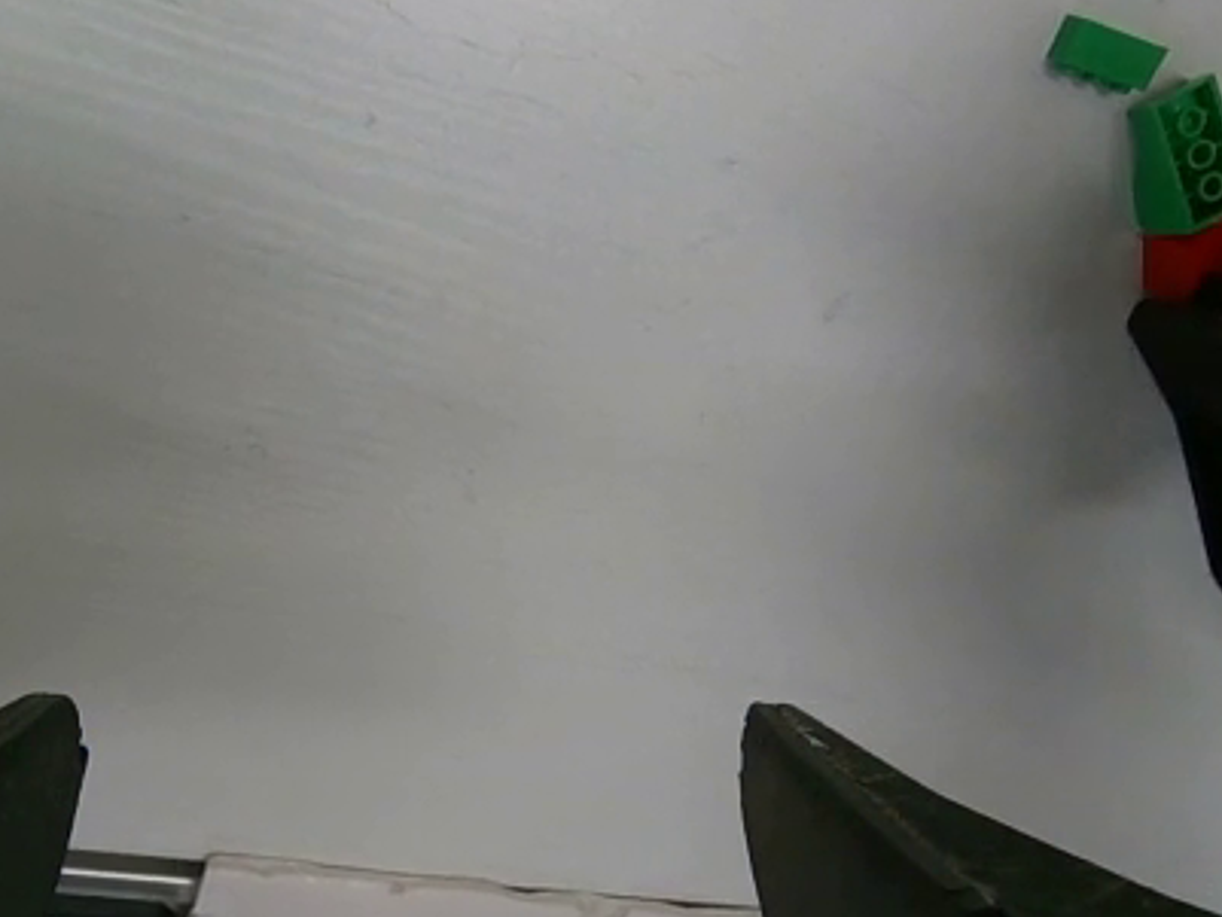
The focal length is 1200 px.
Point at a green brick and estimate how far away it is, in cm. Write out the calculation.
Position in the image: (1190, 178)
Opposite edges: (1162, 95), (1200, 230)
Span in the image = √((1200 − 1162)² + (230 − 95)²) = 140 px
Actual span ≈ 3.2 cm
Distance from the camera = focal length × actual span / span in the image = 1200 × 3.2 / 140 = 27.4 cm
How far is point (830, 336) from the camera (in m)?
0.30
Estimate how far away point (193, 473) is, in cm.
27.9
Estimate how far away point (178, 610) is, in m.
0.30
